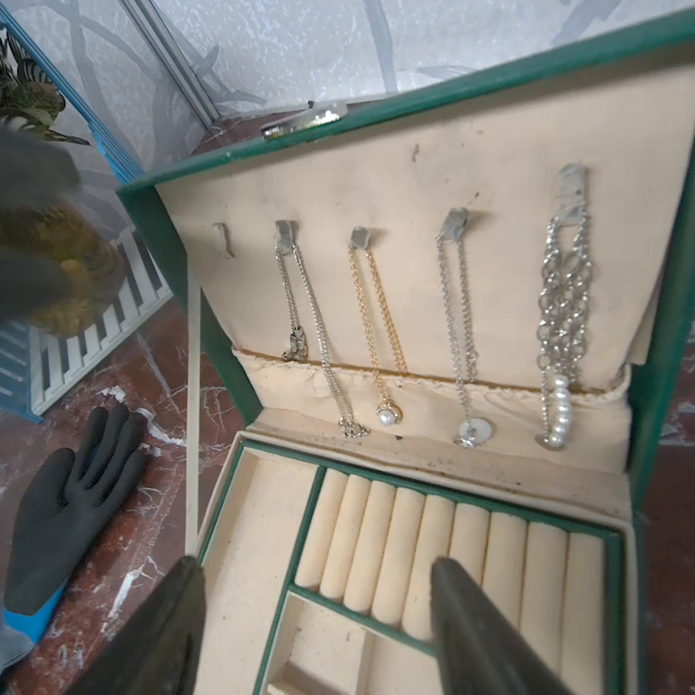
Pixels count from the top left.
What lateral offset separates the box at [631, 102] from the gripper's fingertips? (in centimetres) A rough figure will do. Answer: right 8 centimetres
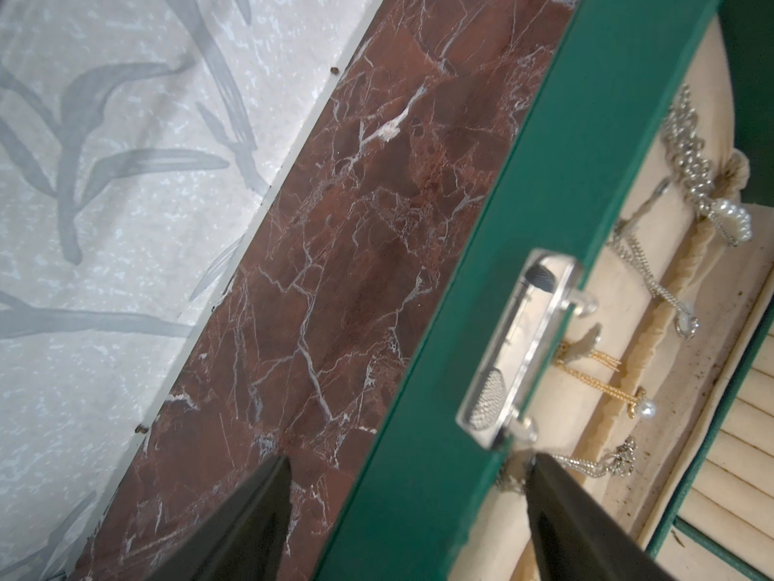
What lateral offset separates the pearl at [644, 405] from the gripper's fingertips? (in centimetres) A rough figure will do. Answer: right 12 centimetres
